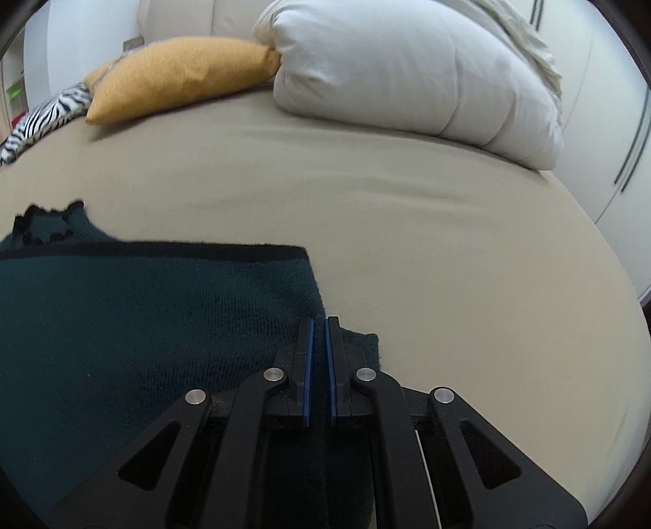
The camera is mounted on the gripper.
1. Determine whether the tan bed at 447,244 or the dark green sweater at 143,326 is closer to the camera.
dark green sweater
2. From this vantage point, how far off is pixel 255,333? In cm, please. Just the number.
10.5
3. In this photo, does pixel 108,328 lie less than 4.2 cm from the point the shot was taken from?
No.
